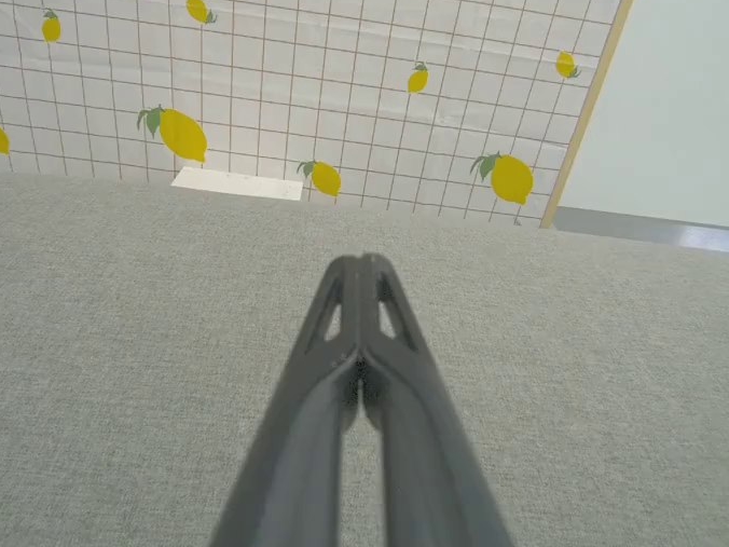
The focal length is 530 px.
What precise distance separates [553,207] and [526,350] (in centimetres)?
75.1

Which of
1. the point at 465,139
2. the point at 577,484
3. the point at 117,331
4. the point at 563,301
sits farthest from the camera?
the point at 465,139

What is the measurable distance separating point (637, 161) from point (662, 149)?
0.052 meters

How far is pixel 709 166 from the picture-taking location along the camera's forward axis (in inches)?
44.56

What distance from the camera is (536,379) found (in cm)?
29.4

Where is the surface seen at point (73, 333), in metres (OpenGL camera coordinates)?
(-0.152, -0.031, -0.272)

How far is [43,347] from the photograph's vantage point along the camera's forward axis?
0.262 m

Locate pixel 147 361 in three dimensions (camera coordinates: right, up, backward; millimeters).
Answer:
(-109, -44, -263)

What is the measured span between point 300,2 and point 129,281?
0.632 meters

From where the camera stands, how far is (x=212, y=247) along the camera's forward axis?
360 millimetres

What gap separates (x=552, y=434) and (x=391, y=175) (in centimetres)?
74.1

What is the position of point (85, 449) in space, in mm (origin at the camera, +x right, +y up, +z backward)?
(-116, -73, -220)

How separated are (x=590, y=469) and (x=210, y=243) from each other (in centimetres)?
26.1

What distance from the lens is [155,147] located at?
0.913m

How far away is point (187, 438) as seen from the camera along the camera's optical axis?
23.2 centimetres

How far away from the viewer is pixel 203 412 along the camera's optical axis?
0.798ft

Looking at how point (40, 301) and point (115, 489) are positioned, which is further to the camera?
point (40, 301)

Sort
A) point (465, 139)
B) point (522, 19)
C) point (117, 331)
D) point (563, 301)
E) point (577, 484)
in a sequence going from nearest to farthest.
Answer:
point (577, 484) → point (117, 331) → point (563, 301) → point (522, 19) → point (465, 139)

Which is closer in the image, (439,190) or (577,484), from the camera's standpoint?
(577,484)

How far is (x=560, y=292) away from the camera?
37.2 cm

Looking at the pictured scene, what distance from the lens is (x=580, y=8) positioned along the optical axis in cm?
80.4

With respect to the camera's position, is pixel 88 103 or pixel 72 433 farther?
pixel 88 103

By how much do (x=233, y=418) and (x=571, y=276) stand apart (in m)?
0.264
